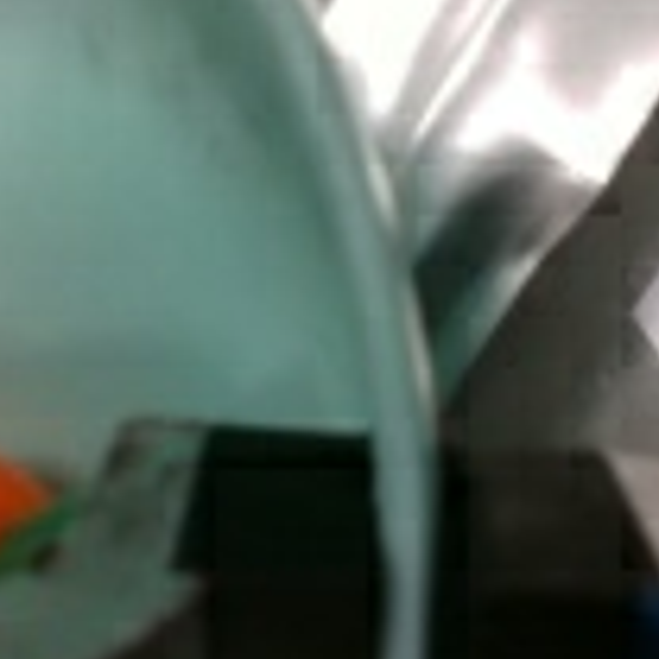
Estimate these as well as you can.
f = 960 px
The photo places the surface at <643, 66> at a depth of 11.8 cm.
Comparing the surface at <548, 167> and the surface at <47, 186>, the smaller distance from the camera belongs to the surface at <47, 186>.
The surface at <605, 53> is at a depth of 11.9 cm.
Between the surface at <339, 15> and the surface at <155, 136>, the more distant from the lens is the surface at <339, 15>.
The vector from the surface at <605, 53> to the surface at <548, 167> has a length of 1.5 cm.
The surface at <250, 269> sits 9.2 cm from the camera.
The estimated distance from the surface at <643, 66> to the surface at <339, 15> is 4.0 cm.
